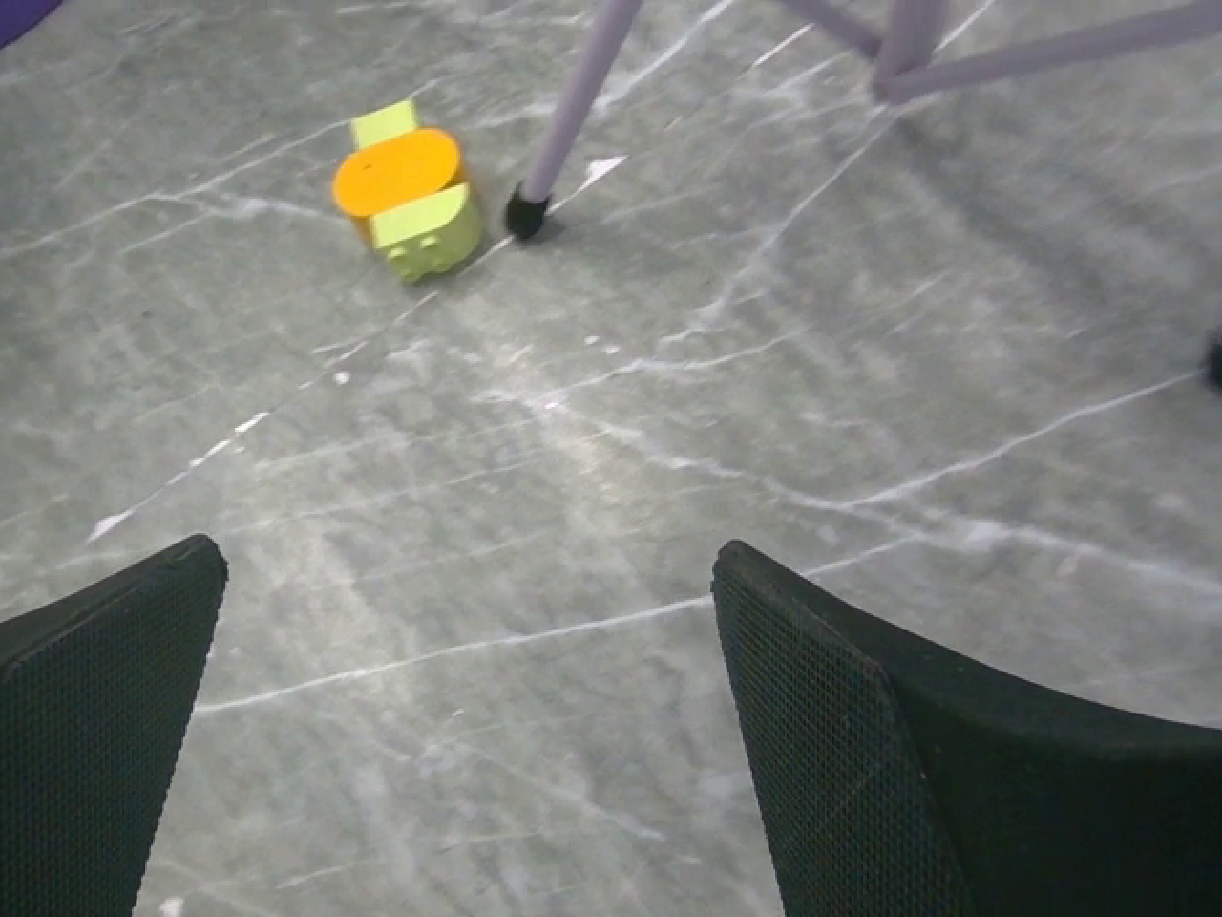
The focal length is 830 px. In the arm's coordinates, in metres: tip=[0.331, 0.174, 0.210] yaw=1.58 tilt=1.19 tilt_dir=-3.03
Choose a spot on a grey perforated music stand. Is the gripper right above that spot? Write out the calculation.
Grey perforated music stand: pixel (898, 48)
Where the gripper would land: (600, 650)
Offset right in the image ≈ 0.134 m
Offset up in the image ≈ 0.227 m
Image right, in the arm's axes = (cos(yaw), sin(yaw)) = (cos(1.58), sin(1.58)) = (-0.009, 1.000)
Image up, in the arm's axes = (-sin(yaw), cos(yaw)) = (-1.000, -0.009)
Move = offset right × image right + offset up × image up = 0.134 × (-0.009, 1.000) + 0.227 × (-1.000, -0.009) = (-0.228, 0.132) m
Goal = tip + move = (0.331, 0.174) + (-0.228, 0.132) = (0.103, 0.306) m
Distance to move = √((-0.228)² + 0.132²) = 0.263 m
Lined up (within 0.02 m)? 0.263 ≥ 0.02, so no
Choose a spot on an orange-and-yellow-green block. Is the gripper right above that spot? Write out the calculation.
Orange-and-yellow-green block: pixel (403, 191)
Where the gripper would land: (600, 650)
Offset right in the image ≈ -0.081 m
Offset up in the image ≈ 0.209 m
Image right, in the arm's axes = (cos(yaw), sin(yaw)) = (cos(1.58), sin(1.58)) = (-0.009, 1.000)
Image up, in the arm's axes = (-sin(yaw), cos(yaw)) = (-1.000, -0.009)
Move = offset right × image right + offset up × image up = -0.081 × (-0.009, 1.000) + 0.209 × (-1.000, -0.009) = (-0.208, -0.083) m
Goal = tip + move = (0.331, 0.174) + (-0.208, -0.083) = (0.123, 0.091) m
Distance to move = √((-0.208)² + (-0.083)²) = 0.224 m
Lined up (within 0.02 m)? 0.224 ≥ 0.02, so no
